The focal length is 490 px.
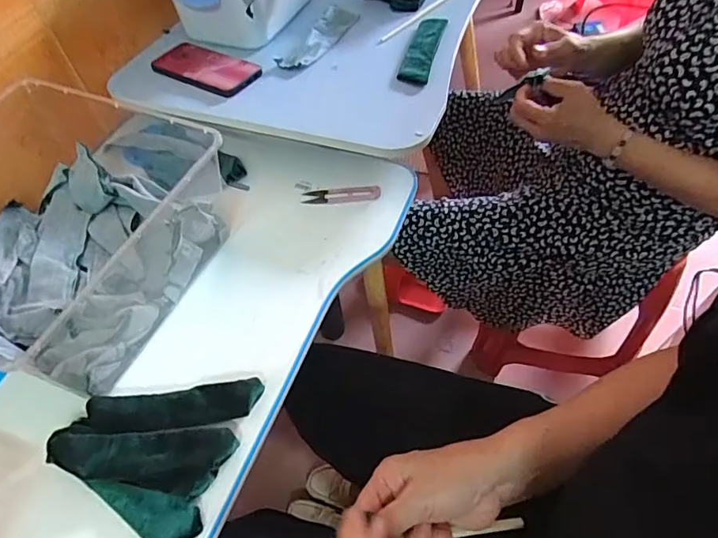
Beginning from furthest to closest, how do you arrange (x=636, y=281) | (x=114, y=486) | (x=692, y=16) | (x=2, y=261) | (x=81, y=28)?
1. (x=636, y=281)
2. (x=81, y=28)
3. (x=692, y=16)
4. (x=2, y=261)
5. (x=114, y=486)

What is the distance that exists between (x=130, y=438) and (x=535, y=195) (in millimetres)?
674

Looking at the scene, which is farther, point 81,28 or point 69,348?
point 81,28

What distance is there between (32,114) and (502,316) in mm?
837

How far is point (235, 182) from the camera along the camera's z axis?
26.56 inches

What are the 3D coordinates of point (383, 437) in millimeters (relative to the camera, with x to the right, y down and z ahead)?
(34, 233, 667)

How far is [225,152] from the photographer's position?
2.354ft

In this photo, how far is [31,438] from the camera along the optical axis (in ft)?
1.566

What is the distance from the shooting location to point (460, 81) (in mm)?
1532

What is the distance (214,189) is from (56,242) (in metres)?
0.203

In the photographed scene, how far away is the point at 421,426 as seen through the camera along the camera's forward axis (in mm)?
664

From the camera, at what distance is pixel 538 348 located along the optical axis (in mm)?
1071

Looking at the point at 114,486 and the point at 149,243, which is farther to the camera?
the point at 149,243

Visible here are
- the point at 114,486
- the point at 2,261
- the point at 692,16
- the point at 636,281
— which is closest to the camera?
the point at 114,486

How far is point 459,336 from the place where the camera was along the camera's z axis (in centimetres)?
122.4

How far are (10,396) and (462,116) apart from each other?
0.934 meters

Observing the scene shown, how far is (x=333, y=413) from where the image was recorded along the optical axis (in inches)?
25.75

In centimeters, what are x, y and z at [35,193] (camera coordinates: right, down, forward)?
(-47.4, -11.0, 70.5)

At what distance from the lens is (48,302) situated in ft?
1.720

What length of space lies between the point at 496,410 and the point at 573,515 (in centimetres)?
18.9

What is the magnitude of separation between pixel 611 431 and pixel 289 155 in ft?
1.775

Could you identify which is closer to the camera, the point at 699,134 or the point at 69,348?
the point at 69,348

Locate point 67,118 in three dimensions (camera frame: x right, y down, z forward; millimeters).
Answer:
(-400, -206, 663)
